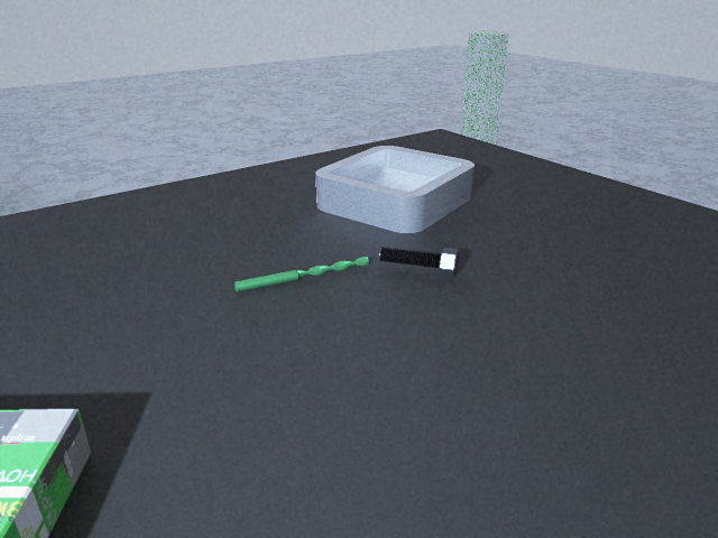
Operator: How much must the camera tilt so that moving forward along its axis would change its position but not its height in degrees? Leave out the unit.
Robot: 28
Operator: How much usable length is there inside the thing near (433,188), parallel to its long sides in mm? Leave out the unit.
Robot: 69
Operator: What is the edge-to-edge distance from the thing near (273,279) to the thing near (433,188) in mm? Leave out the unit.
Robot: 45
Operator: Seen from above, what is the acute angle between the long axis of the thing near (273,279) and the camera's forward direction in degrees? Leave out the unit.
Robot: 66
